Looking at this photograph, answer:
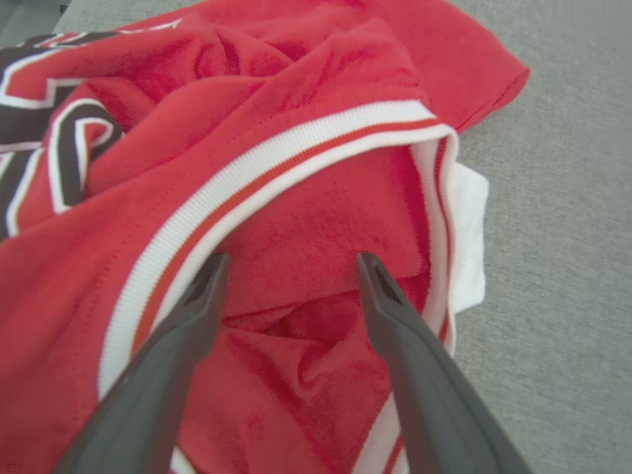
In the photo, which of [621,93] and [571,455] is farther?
[621,93]

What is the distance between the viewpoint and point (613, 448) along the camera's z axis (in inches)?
4.43

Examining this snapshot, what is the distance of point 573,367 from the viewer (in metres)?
0.117

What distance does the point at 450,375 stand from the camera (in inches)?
2.69

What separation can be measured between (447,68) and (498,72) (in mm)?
21

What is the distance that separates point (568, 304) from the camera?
12.1 centimetres

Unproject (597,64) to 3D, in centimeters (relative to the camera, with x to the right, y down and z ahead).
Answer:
(12.7, -7.8, 14.7)

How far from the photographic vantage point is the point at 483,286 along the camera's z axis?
0.120 metres

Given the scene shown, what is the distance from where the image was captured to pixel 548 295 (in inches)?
4.75

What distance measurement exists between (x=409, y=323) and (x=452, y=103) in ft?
0.343

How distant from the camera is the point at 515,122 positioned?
137 mm

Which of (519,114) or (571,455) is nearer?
(571,455)

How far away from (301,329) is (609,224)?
124 mm

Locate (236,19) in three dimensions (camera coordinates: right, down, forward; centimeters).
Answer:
(-3.7, -10.1, 14.1)

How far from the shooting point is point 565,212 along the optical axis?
0.128m

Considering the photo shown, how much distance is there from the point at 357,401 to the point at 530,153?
0.116m

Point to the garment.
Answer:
(264, 85)
